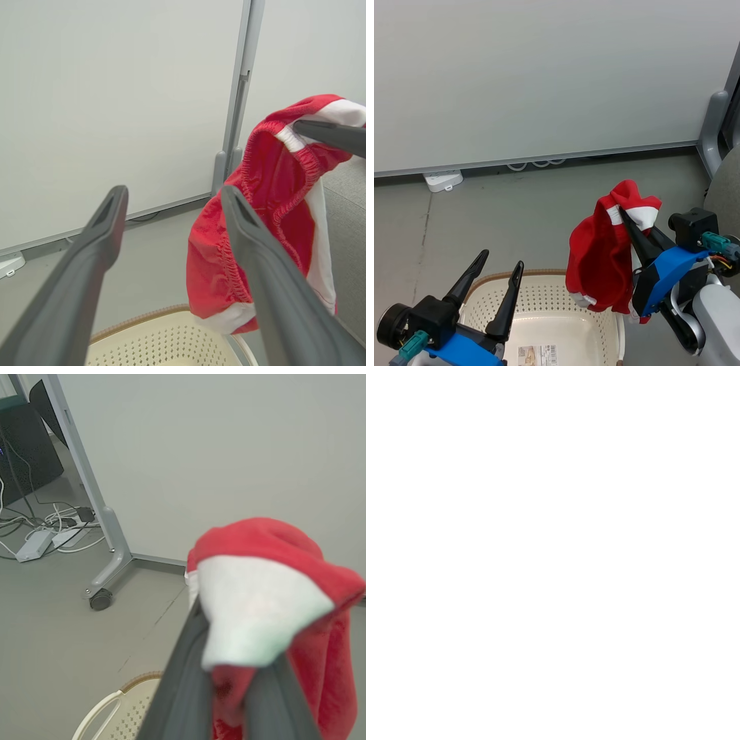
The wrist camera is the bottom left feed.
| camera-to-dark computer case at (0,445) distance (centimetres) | 155.9 |
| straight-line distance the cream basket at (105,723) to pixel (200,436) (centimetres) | 55.2 |
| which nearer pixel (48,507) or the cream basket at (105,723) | cream basket at (105,723) |
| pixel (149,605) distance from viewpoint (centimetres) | 85.2 |
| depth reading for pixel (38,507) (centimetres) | 159.1 |
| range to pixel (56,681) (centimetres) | 71.2 |
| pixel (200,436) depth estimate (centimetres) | 59.6 |
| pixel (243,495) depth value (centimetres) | 62.9 |
